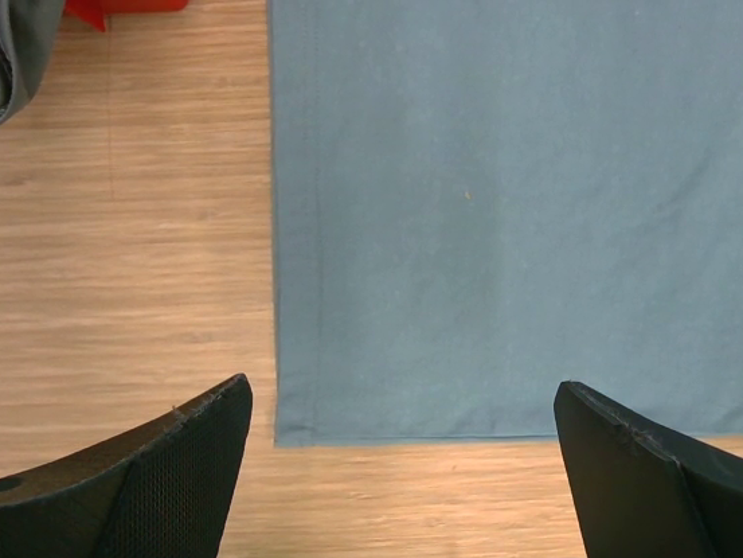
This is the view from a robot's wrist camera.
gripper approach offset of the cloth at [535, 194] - 6.2 in.
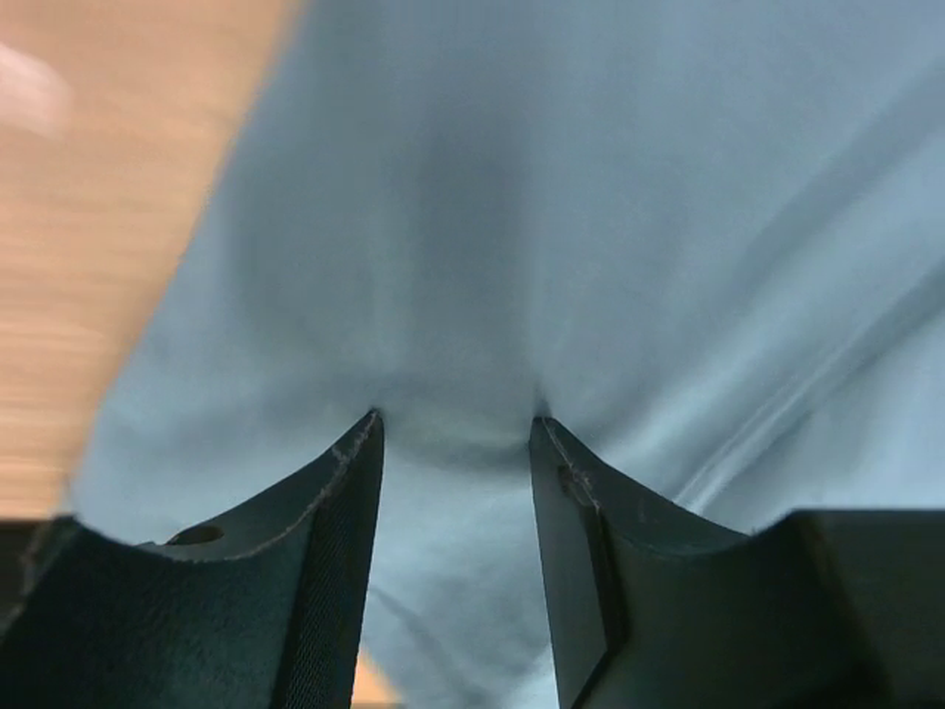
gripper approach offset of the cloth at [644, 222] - 0.9 in.
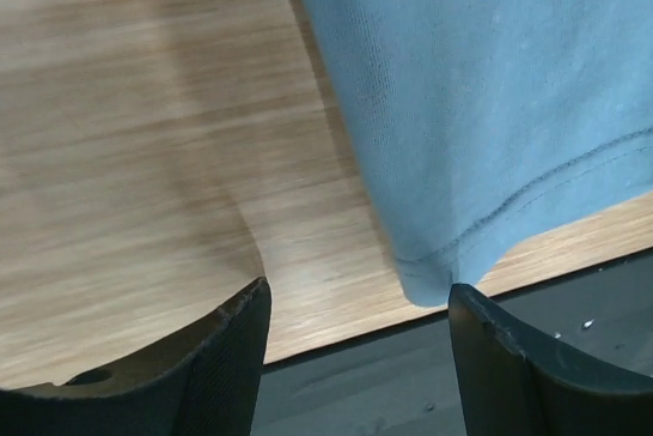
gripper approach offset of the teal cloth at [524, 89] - 1.5 in.
